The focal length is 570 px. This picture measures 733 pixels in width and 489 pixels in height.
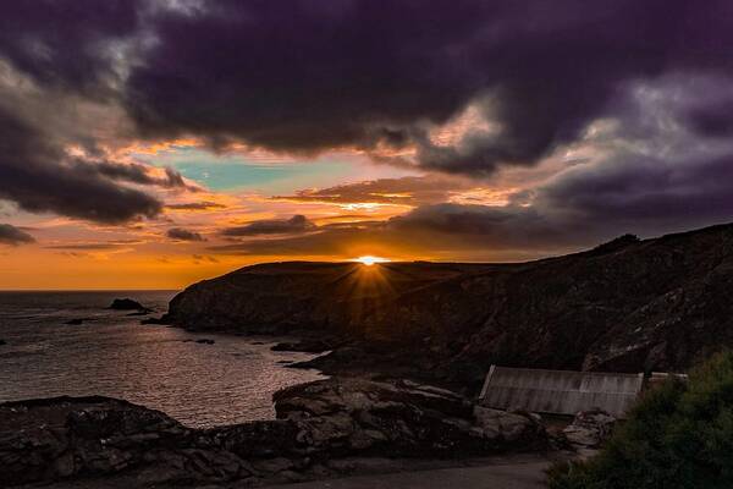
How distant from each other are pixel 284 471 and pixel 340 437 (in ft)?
9.05

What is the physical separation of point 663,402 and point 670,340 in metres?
48.9

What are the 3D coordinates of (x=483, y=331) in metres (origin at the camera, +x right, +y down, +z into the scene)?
(15.16, 11.35, 74.31)

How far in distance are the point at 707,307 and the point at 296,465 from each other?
53.7m

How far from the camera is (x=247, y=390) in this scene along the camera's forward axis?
6203 cm

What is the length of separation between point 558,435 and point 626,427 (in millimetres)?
15329

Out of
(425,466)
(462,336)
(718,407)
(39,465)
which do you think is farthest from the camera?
(462,336)

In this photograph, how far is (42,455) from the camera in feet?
57.6

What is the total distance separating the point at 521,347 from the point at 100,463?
5780cm

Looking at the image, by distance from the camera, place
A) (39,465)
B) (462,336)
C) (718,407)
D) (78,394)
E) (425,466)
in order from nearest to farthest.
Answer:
(718,407), (39,465), (425,466), (78,394), (462,336)

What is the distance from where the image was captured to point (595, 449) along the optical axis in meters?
25.7

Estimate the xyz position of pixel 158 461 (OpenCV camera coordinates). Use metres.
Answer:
(-6.65, 6.92, 18.25)

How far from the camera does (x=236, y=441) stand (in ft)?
64.1

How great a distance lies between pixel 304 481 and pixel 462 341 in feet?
195

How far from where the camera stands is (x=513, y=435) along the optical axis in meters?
23.5

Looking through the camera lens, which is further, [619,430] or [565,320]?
[565,320]

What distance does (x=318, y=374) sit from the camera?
2869 inches

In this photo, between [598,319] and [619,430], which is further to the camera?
[598,319]

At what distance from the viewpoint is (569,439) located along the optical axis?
1073 inches

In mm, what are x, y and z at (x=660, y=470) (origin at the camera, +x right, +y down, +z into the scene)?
(5816, 4462, 11320)

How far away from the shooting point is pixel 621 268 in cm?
7831

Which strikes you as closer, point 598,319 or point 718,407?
point 718,407

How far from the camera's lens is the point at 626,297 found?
72.2 meters
